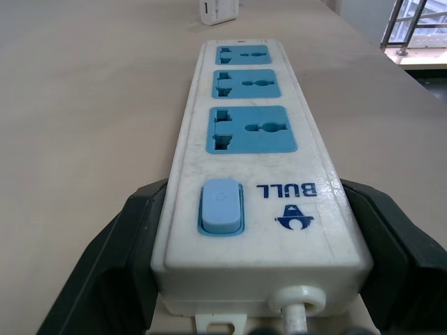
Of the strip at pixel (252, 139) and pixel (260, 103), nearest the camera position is the strip at pixel (252, 139).
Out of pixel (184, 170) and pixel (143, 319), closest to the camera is pixel (143, 319).
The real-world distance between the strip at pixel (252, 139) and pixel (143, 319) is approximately 6.9 cm.
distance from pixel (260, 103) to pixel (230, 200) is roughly 6.3 cm
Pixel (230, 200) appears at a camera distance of 7.9 cm.
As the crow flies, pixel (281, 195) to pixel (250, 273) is 2.5 cm.
